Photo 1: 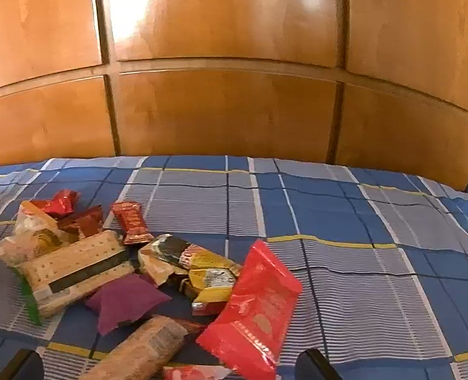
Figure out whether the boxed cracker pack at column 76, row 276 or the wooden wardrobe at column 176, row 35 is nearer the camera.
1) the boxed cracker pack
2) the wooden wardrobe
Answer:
1
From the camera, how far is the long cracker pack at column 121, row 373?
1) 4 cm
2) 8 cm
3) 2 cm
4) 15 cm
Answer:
4
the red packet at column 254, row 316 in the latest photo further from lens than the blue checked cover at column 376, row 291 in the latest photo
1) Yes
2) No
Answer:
2
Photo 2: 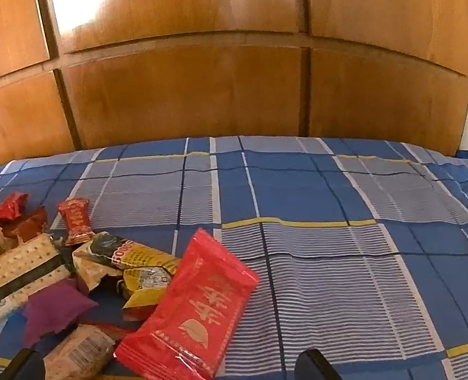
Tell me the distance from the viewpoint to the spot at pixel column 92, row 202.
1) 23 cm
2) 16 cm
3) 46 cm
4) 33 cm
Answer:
4
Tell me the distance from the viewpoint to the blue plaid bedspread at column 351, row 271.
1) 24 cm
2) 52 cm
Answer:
1
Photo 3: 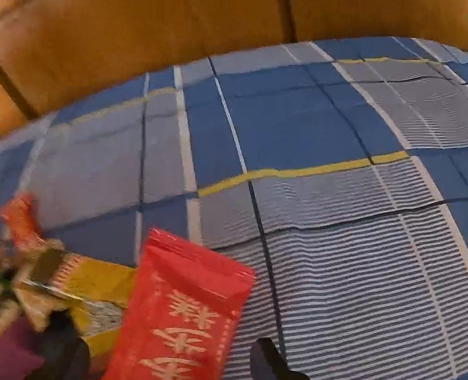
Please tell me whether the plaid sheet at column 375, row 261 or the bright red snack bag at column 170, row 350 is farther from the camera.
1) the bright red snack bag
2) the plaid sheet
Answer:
2
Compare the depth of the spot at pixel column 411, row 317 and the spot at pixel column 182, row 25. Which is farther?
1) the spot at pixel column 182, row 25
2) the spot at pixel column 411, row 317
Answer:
1
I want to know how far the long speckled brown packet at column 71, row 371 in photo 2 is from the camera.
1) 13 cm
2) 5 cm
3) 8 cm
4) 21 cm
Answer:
1
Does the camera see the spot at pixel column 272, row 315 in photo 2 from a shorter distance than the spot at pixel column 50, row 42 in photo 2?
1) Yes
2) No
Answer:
1
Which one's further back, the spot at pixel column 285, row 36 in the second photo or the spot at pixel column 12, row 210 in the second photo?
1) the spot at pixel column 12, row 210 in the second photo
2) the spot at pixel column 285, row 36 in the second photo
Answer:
2
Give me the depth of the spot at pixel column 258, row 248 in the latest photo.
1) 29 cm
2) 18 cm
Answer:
2
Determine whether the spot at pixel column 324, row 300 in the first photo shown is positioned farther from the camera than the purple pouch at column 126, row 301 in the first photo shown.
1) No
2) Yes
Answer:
2
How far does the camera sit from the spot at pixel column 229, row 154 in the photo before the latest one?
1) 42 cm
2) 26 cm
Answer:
1
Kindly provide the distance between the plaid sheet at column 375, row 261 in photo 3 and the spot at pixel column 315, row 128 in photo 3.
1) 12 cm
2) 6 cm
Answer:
1
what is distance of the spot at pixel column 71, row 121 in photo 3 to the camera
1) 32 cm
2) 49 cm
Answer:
1
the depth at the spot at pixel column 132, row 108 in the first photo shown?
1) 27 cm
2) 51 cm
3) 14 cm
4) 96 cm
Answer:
2
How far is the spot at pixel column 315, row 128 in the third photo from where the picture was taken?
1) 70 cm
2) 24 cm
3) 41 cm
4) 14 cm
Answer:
2
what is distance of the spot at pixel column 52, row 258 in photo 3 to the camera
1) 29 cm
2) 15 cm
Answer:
2
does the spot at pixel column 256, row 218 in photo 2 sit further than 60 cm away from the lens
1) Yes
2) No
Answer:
2
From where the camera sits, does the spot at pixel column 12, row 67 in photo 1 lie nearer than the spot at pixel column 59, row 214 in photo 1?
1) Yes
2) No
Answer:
2
